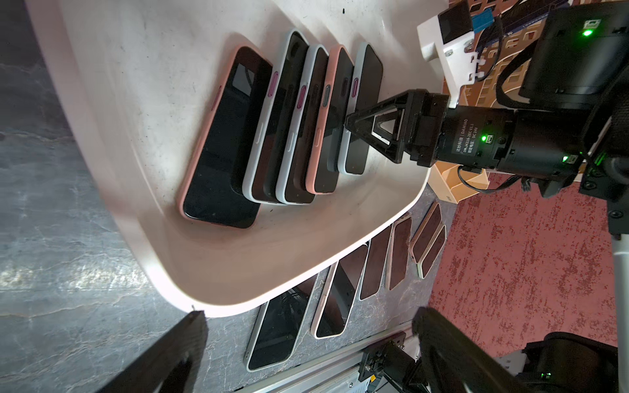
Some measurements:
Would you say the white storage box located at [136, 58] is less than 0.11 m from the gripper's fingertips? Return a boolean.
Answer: false
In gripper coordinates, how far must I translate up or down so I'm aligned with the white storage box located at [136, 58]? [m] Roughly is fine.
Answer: up 0.10
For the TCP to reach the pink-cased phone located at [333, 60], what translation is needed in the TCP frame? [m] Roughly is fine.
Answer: right 0.02, up 0.10, forward 0.21
